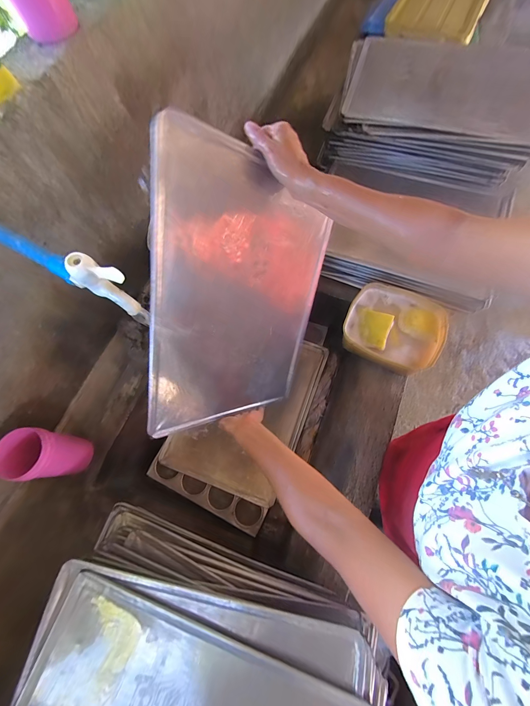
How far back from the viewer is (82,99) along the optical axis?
48.7cm

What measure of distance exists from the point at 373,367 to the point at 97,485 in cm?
67.2

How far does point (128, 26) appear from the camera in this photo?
528 mm

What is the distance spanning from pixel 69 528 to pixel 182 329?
0.543 meters

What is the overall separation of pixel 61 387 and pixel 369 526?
27.02 inches

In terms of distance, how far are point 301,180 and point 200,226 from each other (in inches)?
5.97

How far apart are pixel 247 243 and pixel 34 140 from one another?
347 mm

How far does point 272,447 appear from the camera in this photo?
1.471 feet

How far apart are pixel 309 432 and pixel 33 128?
78.8cm

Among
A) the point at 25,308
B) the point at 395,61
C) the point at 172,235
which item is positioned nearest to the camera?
the point at 172,235

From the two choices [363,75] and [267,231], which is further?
[363,75]

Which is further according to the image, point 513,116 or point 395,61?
point 395,61

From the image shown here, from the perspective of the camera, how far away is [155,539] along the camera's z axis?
474mm

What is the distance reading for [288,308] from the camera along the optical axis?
23.40 inches

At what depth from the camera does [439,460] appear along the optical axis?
0.266m

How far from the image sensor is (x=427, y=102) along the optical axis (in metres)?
0.757

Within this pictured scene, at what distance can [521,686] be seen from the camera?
0.131m

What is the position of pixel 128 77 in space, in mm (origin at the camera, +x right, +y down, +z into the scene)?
(-255, -519, 561)

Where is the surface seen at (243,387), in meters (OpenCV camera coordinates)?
(-0.042, 0.074, 0.576)

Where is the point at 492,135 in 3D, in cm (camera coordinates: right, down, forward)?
(51.0, -48.6, 62.3)

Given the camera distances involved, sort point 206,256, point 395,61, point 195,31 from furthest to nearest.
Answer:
point 395,61, point 195,31, point 206,256

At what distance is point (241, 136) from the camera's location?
948 millimetres

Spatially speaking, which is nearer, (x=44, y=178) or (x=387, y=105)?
(x=44, y=178)
